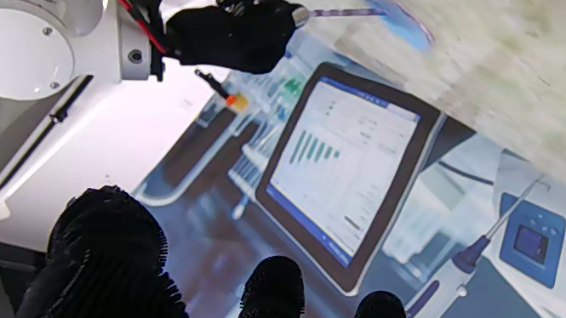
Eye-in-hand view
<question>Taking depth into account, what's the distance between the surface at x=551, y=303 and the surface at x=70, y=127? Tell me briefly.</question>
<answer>Somewhere around 141.6 centimetres.</answer>
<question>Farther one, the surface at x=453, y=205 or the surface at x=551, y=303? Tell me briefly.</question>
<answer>The surface at x=453, y=205 sits farther back.</answer>
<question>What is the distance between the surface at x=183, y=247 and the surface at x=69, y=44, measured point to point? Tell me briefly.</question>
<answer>The distance is about 81.3 centimetres.</answer>
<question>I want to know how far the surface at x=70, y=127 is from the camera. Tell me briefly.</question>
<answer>Roughly 153.5 centimetres.</answer>
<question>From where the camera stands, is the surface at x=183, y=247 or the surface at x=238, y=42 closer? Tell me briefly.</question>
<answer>The surface at x=238, y=42 is closer.</answer>
